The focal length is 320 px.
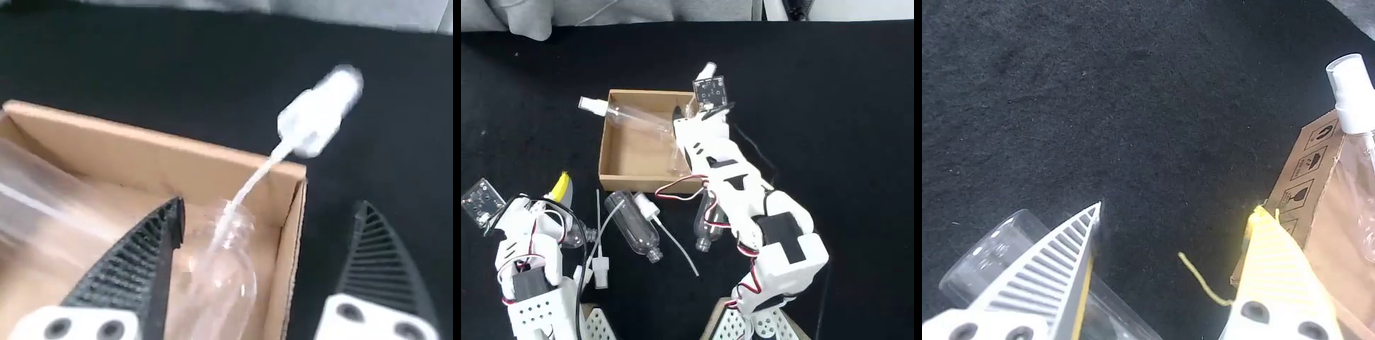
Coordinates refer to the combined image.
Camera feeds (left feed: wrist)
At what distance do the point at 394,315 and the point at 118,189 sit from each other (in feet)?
0.52

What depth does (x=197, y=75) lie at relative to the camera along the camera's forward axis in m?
0.25

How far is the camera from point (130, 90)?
0.800ft

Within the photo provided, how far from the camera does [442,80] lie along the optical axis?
23.5 centimetres

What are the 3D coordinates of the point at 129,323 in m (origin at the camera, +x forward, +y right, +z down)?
(0.073, -0.021, 0.036)

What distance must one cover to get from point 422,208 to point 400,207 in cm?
1.2

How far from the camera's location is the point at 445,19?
269mm

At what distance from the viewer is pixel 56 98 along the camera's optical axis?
242mm

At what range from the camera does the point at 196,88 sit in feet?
0.79

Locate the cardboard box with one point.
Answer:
[291, 234]

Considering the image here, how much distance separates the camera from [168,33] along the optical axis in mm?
286

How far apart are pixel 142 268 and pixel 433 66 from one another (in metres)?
0.26

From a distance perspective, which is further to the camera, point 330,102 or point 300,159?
point 300,159

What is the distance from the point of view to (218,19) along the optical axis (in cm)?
29.5

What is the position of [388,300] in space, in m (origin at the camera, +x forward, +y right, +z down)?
(0.079, 0.040, 0.033)

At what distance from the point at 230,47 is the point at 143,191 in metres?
0.15

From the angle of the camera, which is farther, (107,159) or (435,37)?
(435,37)

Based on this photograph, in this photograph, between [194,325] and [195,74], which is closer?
[194,325]
